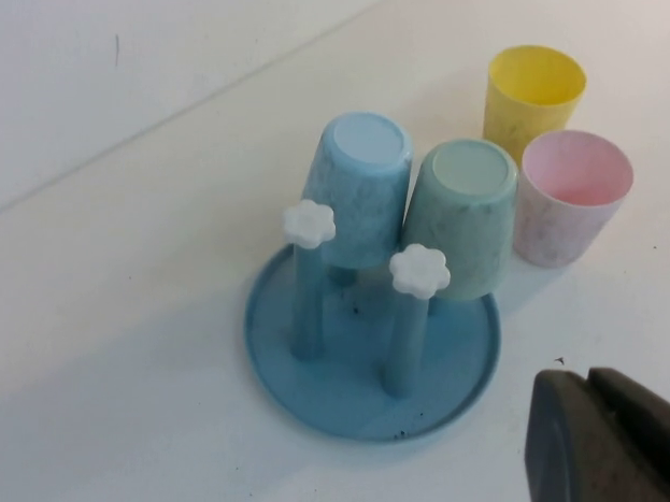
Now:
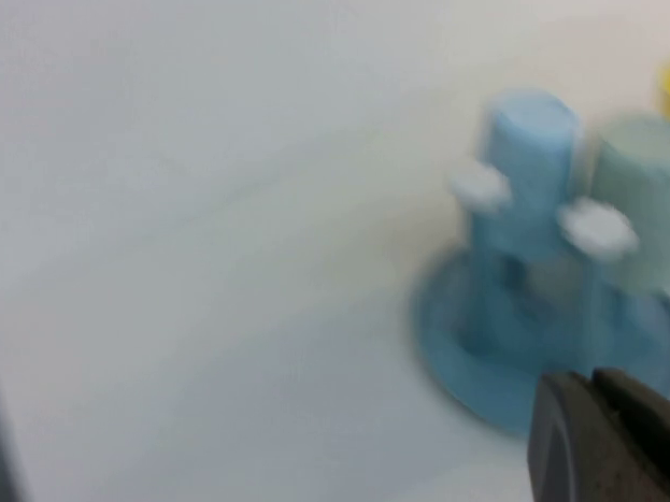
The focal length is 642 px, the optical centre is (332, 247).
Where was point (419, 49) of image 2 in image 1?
[247, 9]
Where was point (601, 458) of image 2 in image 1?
on the gripper
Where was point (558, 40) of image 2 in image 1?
out of view
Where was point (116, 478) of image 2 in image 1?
out of view
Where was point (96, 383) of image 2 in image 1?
out of view
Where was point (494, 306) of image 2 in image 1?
[330, 313]
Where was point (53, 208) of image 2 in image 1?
out of view
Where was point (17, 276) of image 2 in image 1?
out of view
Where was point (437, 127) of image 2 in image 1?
[269, 102]
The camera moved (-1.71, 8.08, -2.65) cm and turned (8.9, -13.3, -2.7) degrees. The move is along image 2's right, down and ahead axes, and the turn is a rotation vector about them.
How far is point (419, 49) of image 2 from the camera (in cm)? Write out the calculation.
Match in image 1: (247, 9)
Lens distortion: small
Corrected for the turn = (247, 9) rotated by (-8.9, 13.3, 2.7) degrees = (406, 118)
Parallax in y = 118 - 49 = 69 px
Pixels from centre = 118 - 247 = -129 px
Depth = (focal length * move down - pixels from centre * move ahead) / parallax = (642 * 8.08 - (-129) * (-2.65)) / 69 = (5187.36 - 341.85) / 69 = 4845.51 / 69 = 70.2 cm
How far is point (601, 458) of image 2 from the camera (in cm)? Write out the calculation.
Match in image 1: it moves with the camera, so can't triangulate
Depth by eye ~ 8.4 cm
